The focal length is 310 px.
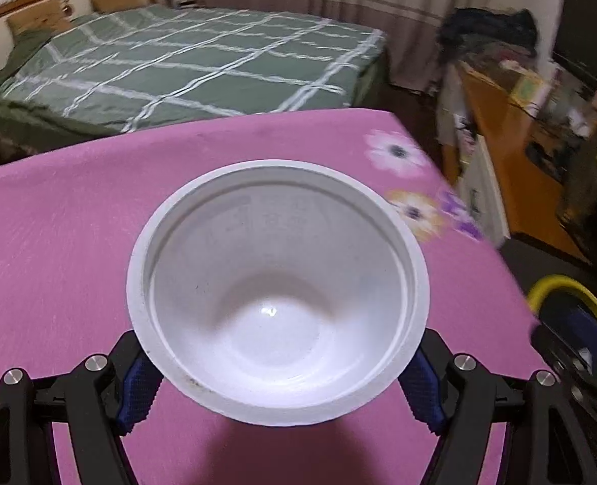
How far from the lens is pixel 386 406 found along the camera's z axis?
167mm

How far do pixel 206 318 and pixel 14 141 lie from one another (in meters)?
1.47

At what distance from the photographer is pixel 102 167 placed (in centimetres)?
25.4

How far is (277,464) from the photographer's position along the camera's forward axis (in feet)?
0.46

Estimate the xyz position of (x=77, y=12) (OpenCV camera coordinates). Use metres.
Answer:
(-1.549, -1.618, 1.336)

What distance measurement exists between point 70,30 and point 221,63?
50.69 inches

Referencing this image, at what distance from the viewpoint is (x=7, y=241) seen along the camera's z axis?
0.19 metres

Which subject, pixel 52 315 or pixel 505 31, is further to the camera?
pixel 505 31

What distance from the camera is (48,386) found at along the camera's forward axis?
0.06 metres

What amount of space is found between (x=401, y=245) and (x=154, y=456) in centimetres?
16.7

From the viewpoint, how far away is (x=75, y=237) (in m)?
0.21

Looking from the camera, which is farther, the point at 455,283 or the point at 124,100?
the point at 124,100

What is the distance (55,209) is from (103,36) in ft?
6.12

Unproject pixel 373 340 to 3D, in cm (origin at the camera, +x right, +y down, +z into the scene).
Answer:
(2.6, 3.4, 10.3)

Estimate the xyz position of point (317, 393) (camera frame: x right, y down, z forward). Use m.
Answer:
(0.007, 0.051, 0.096)

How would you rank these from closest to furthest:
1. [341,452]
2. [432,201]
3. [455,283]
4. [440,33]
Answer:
[341,452] → [455,283] → [432,201] → [440,33]

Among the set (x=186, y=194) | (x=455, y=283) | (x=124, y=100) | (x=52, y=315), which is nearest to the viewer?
(x=186, y=194)

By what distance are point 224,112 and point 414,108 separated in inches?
83.94

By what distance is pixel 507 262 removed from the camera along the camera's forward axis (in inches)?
24.28

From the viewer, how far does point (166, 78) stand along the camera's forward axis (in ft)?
2.78

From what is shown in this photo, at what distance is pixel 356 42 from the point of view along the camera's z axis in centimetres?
133.3

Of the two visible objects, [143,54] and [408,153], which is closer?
[408,153]

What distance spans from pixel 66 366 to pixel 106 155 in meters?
0.21
